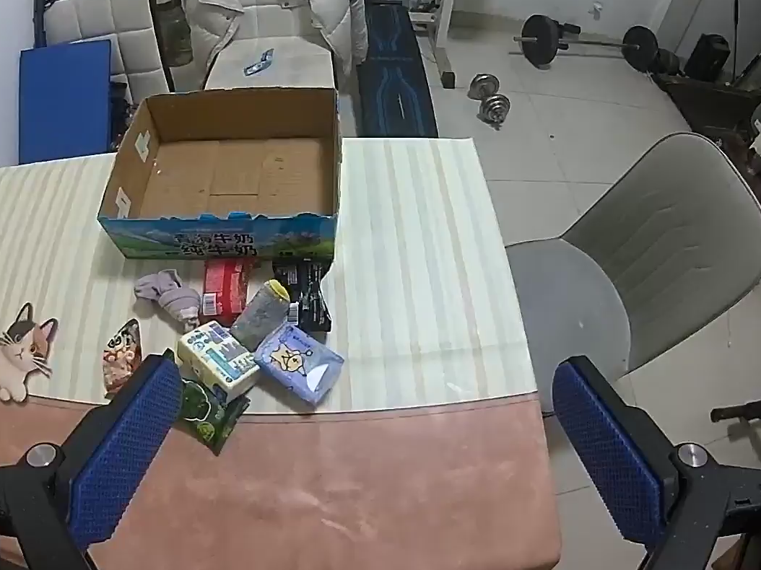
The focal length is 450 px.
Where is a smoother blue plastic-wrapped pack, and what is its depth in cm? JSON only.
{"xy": [304, 364], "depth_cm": 51.4}
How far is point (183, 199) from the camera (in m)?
0.649
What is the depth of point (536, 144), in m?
1.842
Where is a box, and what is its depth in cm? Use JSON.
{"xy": [216, 172], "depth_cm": 67.8}
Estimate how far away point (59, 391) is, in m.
0.494
